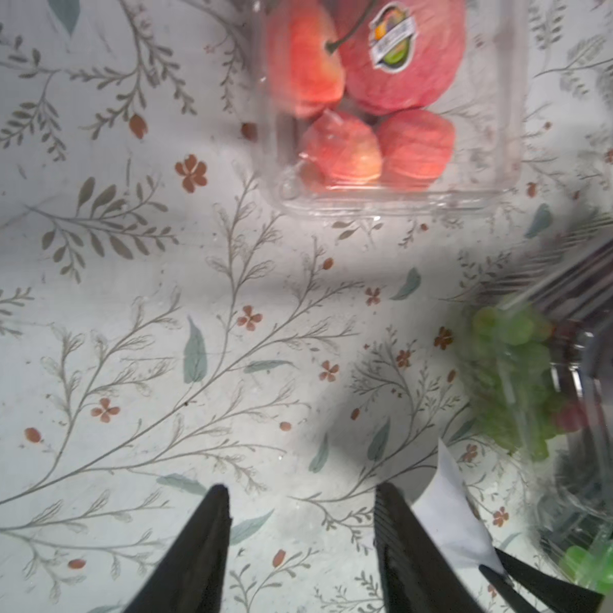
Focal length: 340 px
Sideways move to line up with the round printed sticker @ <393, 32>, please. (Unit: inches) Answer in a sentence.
To line the gripper up with the round printed sticker @ <393, 32>, it needs to move 1.4in right.
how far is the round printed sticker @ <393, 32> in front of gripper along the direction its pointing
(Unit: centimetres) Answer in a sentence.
The remaining forward travel before the fingers are even with the round printed sticker @ <393, 32> is 10.1cm.
